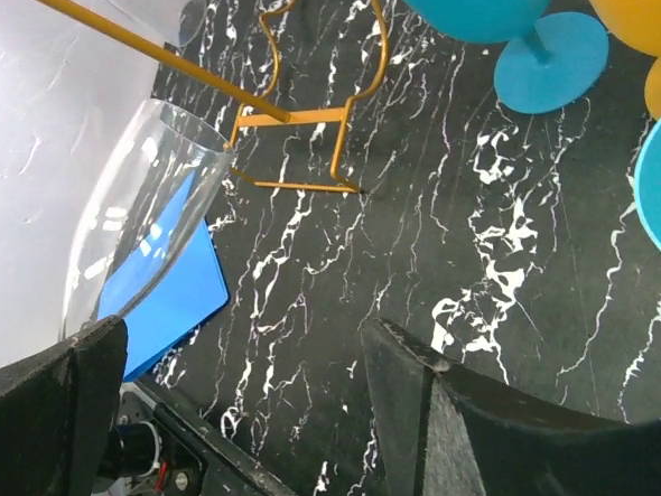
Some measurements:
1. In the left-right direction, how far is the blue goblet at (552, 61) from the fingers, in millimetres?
226 millimetres right to line up with the blue goblet at (552, 61).
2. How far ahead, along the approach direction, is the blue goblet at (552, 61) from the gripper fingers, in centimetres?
Estimated 26.8 centimetres.
